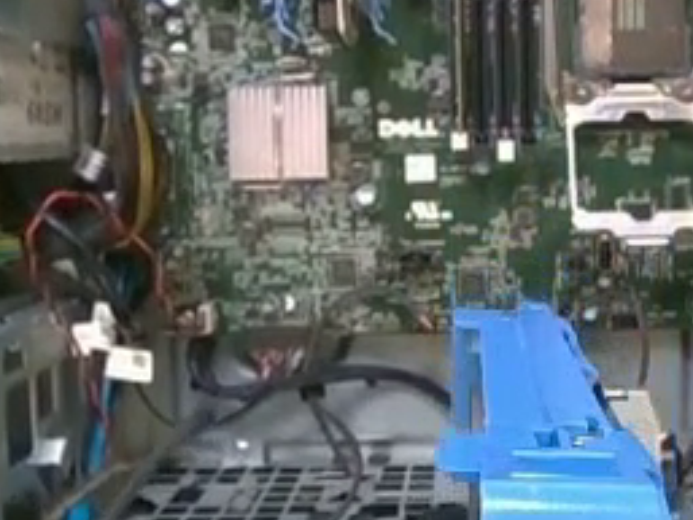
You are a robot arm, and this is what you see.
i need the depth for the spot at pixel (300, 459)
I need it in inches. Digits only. 20.3
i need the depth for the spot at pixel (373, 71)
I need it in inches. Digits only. 18.9
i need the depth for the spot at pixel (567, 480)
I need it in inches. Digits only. 4.7
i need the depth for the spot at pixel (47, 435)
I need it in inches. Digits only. 17.1
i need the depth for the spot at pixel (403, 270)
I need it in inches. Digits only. 19.2
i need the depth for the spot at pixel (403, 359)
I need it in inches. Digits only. 19.8
